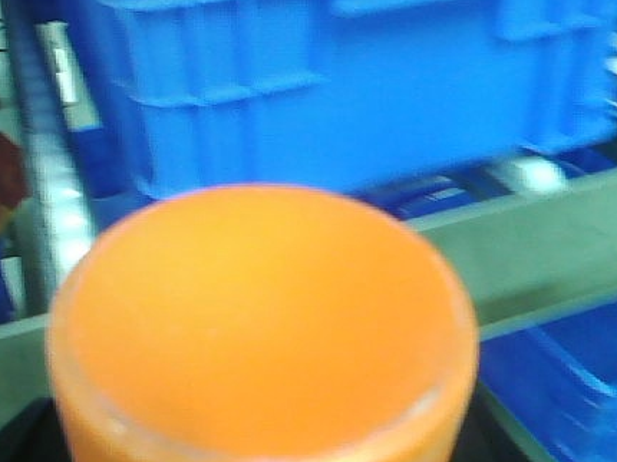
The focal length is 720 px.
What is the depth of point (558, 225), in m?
0.45
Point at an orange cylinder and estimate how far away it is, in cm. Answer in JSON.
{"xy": [264, 373], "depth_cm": 7.3}
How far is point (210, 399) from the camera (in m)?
0.07
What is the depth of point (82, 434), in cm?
7.2
